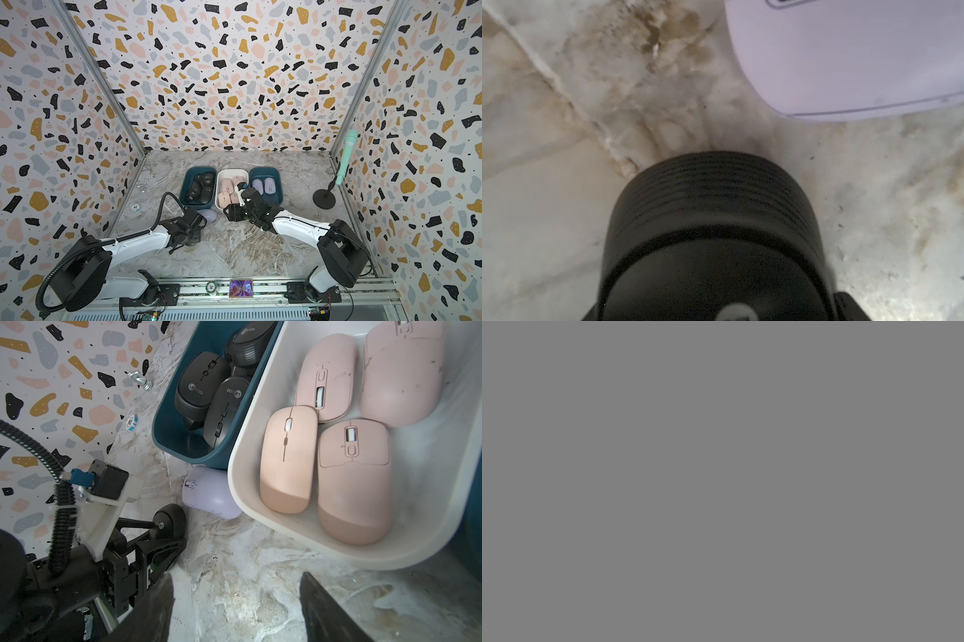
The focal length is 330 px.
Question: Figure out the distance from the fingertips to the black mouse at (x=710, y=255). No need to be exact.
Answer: ~4 cm

